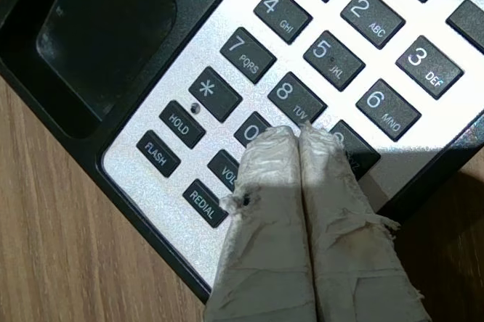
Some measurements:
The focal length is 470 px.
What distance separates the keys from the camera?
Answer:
It's about 13.2 centimeters away.
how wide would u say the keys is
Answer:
Best guess: 1.0 centimeters.
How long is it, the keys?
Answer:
It measures roughly 1.5 centimeters.
